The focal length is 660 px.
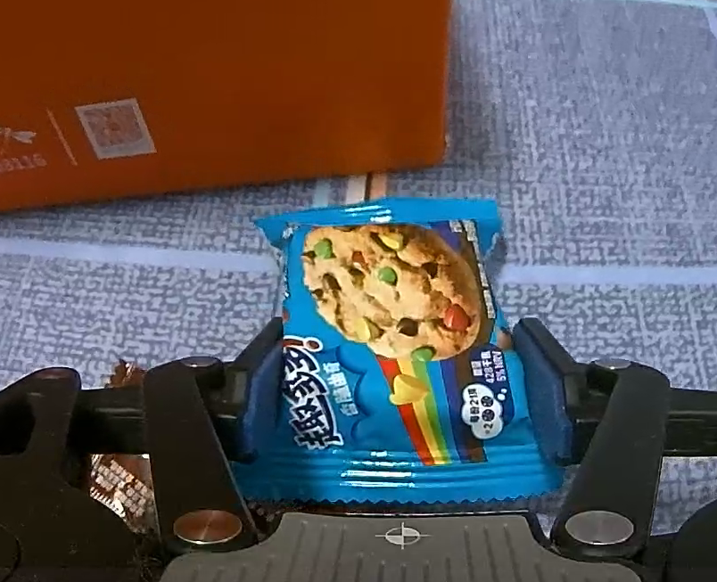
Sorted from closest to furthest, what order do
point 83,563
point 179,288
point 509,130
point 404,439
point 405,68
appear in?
1. point 83,563
2. point 404,439
3. point 405,68
4. point 179,288
5. point 509,130

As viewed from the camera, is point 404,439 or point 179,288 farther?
point 179,288

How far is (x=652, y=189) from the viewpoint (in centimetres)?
20.7

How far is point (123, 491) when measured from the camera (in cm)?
12.8

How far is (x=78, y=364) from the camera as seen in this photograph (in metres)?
0.185

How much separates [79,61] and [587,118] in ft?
0.566

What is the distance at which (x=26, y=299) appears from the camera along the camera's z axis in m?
0.197

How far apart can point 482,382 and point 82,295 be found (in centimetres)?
13.2

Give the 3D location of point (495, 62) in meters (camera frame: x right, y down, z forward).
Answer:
(0.053, -0.088, 0.244)

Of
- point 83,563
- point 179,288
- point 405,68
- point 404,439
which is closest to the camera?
point 83,563

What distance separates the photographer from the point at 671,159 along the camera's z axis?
21.3 centimetres

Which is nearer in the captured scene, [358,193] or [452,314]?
[452,314]

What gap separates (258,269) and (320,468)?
0.290 feet

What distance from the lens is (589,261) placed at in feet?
0.636

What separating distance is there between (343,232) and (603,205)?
0.104 meters

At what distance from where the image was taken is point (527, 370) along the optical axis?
12.3 centimetres

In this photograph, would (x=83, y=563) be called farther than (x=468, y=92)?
No

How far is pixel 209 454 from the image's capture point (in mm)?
76

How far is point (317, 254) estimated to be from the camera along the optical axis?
14.1 centimetres

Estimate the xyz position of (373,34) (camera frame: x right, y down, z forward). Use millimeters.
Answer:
(3, -67, 166)

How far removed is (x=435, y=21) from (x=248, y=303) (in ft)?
0.314

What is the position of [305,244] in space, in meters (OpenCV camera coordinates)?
(-0.011, -0.010, 0.142)
